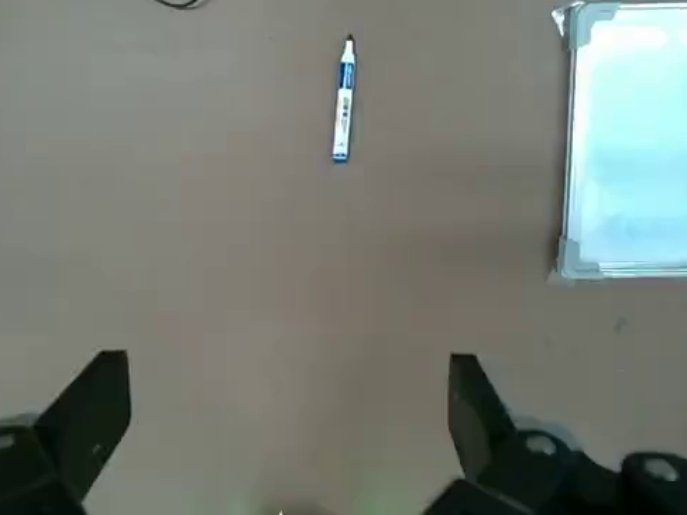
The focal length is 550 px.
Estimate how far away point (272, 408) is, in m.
0.650
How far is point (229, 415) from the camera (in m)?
0.653
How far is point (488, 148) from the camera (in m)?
0.600
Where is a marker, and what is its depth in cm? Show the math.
Location: (349, 59)
Edge pixels: (339, 162), (349, 36)
Size in pixels = sqrt((349 - 339)**2 + (162 - 36)**2) = 126 px
True size ~ 13.6 cm
Distance = focal length * true size / size in pixels = 550 * 13.6 / 126 = 59.4 cm
